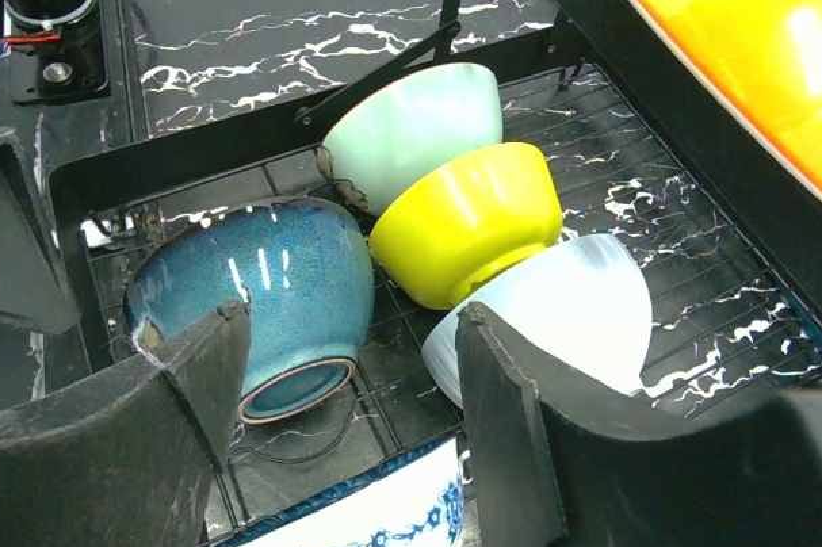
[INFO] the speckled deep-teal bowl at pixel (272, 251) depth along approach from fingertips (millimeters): 74
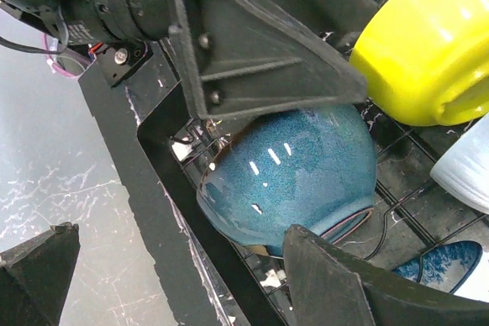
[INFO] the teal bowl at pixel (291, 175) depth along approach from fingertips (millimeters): 47
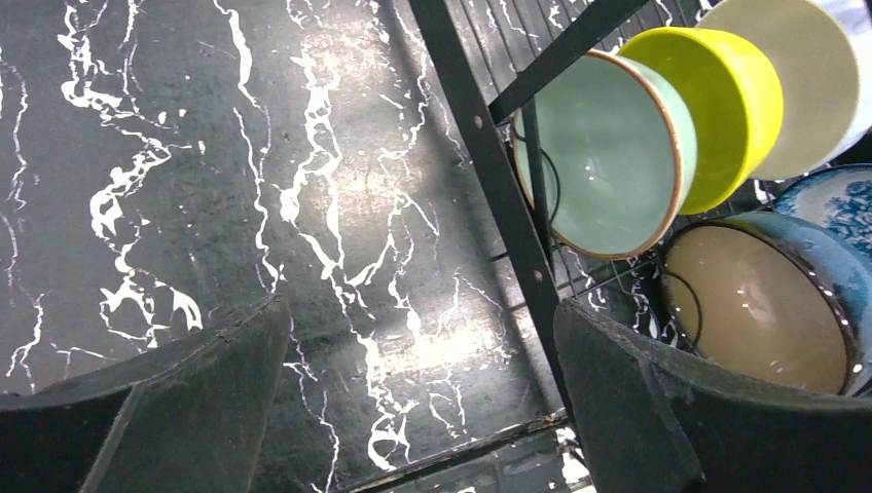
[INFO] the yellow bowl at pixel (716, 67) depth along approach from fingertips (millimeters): 132
